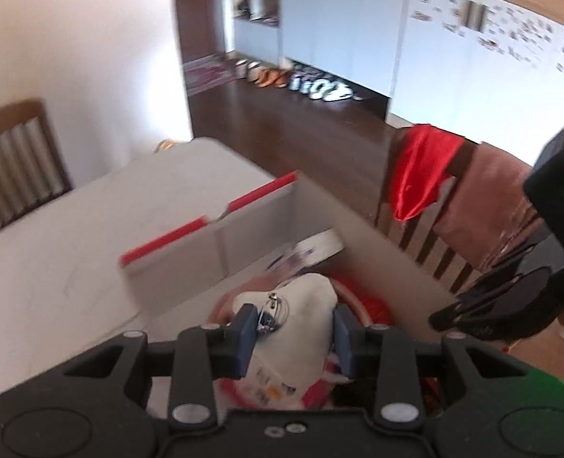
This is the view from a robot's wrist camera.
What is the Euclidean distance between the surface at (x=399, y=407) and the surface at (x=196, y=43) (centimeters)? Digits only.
339.8
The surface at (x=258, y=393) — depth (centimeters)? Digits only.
25.6
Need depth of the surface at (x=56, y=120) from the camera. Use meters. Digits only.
1.027
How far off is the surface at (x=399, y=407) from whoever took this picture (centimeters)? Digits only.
6.1
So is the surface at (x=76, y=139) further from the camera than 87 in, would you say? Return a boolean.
False
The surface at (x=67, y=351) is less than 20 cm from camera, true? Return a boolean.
False
